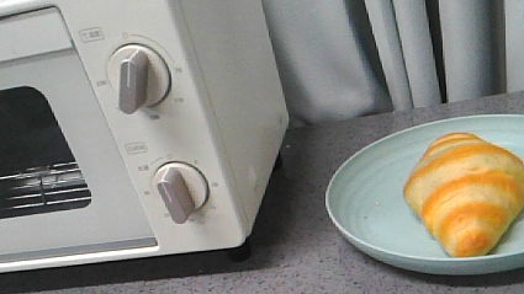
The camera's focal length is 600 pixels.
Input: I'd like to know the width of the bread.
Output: 7.8 centimetres
